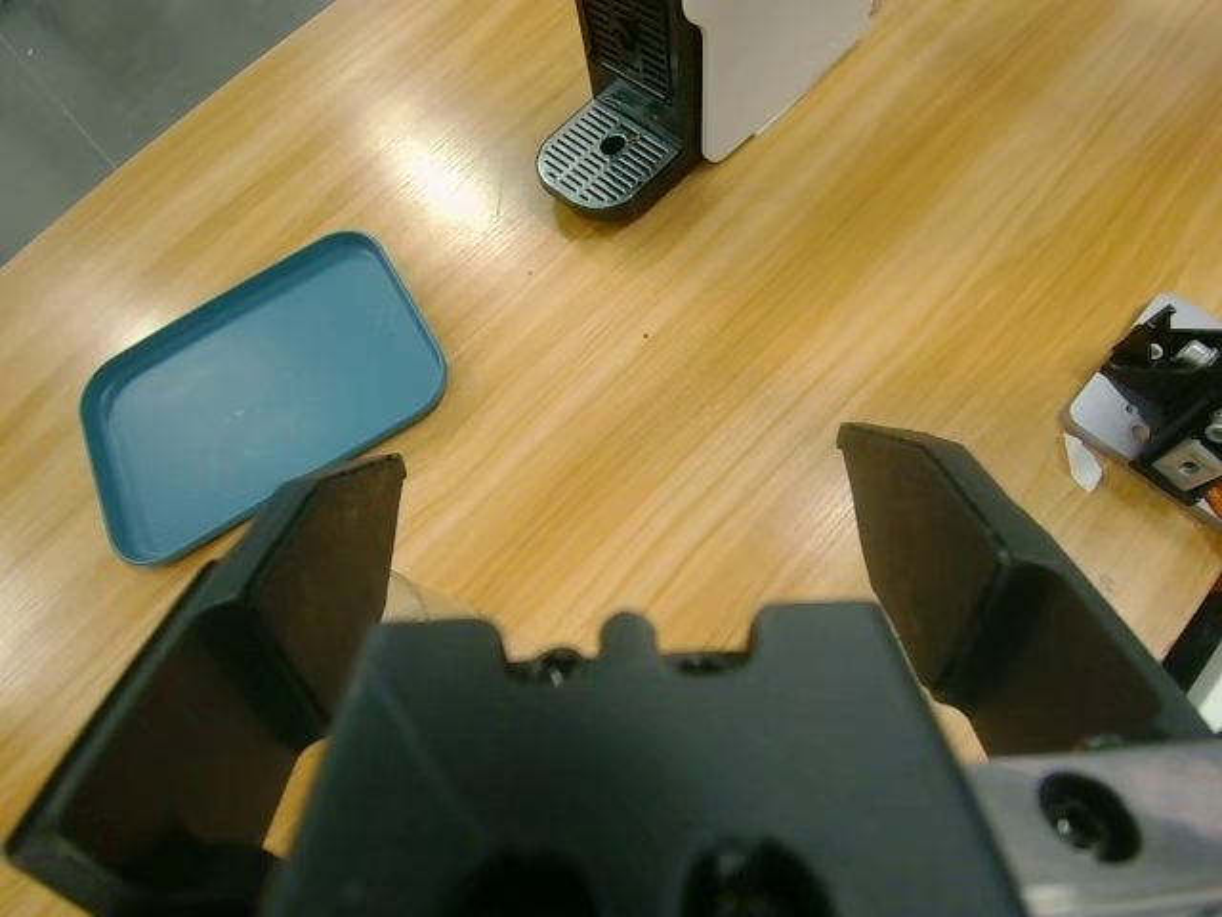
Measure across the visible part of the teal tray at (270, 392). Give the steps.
True size ~ 24.5 cm
Edge pixels: (96, 486), (413, 303)
Size in pixels = sqrt((413 - 96)**2 + (486 - 303)**2) = 366 px
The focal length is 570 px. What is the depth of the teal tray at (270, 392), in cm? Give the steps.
Depth = focal length * true size / size in pixels = 570 * 24.5 / 366 = 38.2 cm
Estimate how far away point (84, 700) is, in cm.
33.5
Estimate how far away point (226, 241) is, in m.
0.437
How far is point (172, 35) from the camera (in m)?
1.435
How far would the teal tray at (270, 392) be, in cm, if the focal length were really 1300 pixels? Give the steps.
Depth = focal length * true size / size in pixels = 1300 * 24.5 / 366 = 87.0 cm
